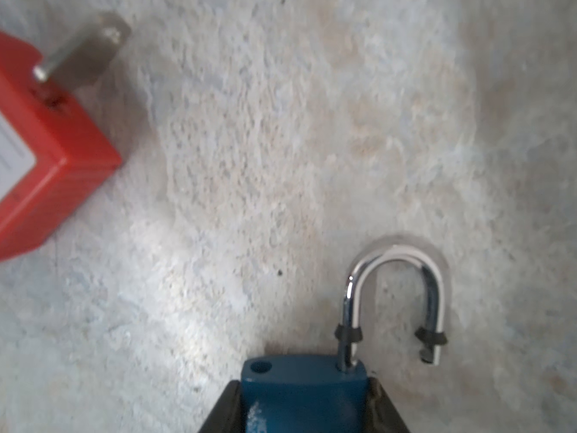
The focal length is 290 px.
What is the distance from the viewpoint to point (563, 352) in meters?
0.09

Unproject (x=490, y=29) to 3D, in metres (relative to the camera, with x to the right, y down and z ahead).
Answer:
(0.053, -0.046, 0.078)

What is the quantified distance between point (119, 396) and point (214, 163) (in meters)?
0.09

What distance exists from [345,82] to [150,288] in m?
0.09

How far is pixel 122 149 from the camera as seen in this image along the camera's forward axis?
0.09m

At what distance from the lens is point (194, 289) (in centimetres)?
9.6

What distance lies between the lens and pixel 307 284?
0.09 m

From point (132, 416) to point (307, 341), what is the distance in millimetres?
71

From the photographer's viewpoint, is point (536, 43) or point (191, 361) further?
point (191, 361)

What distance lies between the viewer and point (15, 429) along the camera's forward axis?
11.1cm

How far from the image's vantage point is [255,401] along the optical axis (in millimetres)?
79

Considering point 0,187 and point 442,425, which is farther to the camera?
point 442,425

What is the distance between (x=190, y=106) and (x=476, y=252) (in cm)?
9.5

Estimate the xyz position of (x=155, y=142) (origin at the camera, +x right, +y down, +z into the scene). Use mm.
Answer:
(-40, -20, 89)

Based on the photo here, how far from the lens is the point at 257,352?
9.7 cm

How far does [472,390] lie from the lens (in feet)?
0.31

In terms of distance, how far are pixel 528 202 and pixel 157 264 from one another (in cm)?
11.5

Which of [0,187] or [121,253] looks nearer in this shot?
[0,187]

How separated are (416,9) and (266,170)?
0.185 ft

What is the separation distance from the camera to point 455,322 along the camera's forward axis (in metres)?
0.09

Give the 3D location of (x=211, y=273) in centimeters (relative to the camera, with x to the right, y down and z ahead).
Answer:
(-2.5, 1.8, 9.4)
